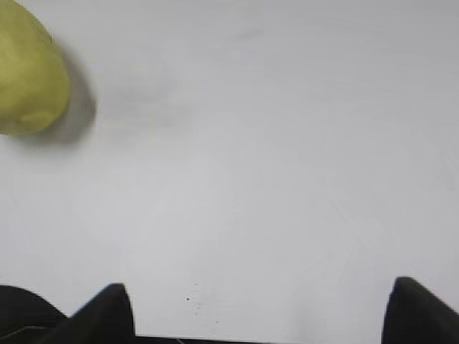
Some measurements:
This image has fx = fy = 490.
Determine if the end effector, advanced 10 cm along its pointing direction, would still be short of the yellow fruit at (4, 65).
Yes.
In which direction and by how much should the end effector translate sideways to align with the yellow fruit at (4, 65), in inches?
Left: 4.9 in.
